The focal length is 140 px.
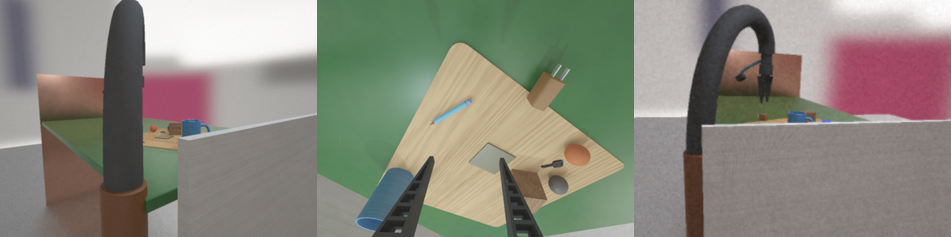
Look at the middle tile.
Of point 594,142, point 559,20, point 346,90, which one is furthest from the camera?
point 594,142

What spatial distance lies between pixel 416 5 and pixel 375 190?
0.34 meters

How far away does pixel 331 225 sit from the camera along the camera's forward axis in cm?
40.7

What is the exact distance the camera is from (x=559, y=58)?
190 millimetres

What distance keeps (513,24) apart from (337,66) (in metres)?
0.25

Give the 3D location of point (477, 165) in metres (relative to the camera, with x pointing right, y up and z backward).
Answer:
(0.004, -0.105, -0.312)

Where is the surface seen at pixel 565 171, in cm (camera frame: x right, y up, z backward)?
(20.6, -12.2, -32.0)

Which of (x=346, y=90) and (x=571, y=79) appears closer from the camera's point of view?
(x=571, y=79)

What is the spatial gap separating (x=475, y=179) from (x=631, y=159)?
0.34 metres

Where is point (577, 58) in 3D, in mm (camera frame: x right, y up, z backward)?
(138, 81, -189)

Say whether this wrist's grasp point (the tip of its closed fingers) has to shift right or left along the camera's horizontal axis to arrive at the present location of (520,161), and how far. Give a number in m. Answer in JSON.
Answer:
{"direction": "right", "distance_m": 0.108}

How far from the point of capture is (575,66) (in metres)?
0.20

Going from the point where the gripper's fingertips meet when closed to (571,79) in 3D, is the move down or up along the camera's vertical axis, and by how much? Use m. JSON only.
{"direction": "up", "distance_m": 0.100}

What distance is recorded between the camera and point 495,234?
56.4 centimetres

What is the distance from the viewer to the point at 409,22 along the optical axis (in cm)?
17.2

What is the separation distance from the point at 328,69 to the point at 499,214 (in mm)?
548

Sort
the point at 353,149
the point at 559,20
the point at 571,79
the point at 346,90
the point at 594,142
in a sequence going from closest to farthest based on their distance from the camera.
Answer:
the point at 559,20 < the point at 571,79 < the point at 346,90 < the point at 594,142 < the point at 353,149

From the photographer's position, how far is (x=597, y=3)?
0.16 meters

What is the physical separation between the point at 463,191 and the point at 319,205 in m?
0.42

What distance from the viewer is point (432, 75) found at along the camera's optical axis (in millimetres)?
208

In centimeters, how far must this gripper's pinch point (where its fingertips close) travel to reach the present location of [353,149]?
30.1

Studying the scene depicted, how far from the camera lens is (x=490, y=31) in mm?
174

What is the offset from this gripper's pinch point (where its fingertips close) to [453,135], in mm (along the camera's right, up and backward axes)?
(-32, 10, -124)

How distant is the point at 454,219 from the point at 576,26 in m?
0.61

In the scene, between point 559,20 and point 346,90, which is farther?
point 346,90

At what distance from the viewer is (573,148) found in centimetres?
25.2

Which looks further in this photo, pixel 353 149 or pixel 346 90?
pixel 353 149
